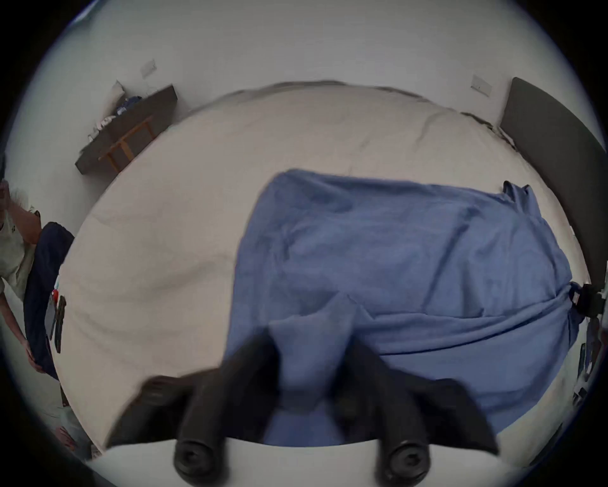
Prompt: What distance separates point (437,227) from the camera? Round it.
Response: 0.17 meters

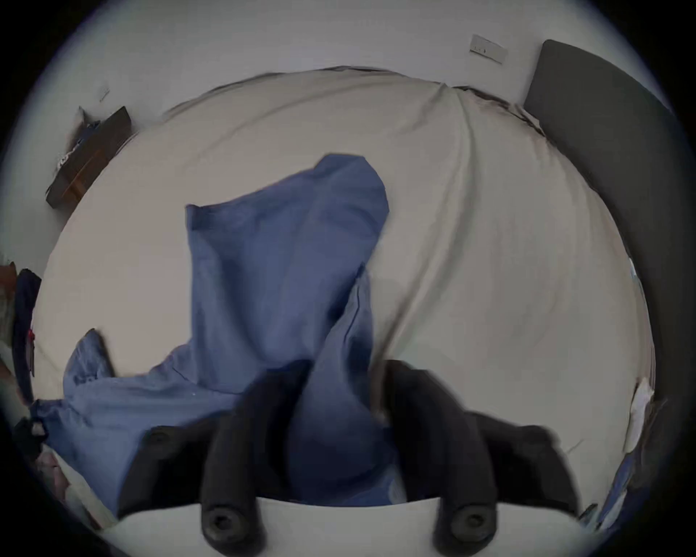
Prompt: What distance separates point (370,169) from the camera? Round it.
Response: 0.17 meters

